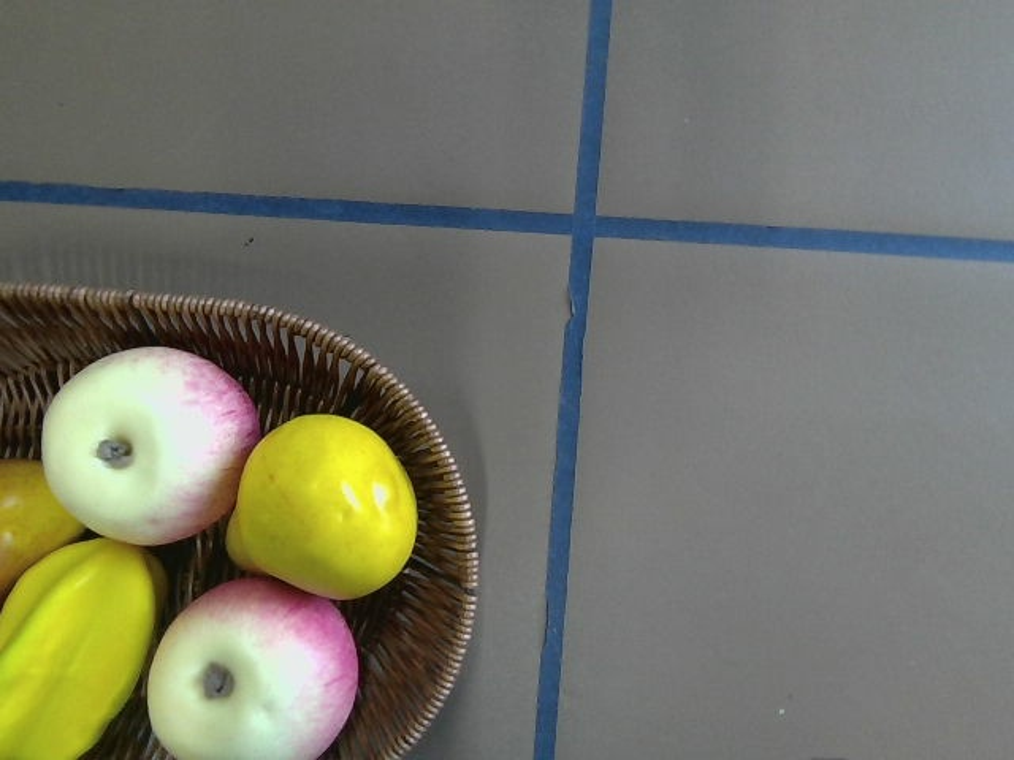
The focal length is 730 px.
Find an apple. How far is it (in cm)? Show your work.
Location: (255, 665)
Edge pixels: (151, 668), (357, 668)
Apparent size = 357 − 151 = 206 px
Physical size ≈ 8.0 cm
Distance = focal length × physical size ÷ apparent size = 730 × 8.0 ÷ 206 = 28.3 cm
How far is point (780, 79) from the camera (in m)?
0.335
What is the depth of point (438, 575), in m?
0.324
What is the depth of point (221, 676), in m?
0.279
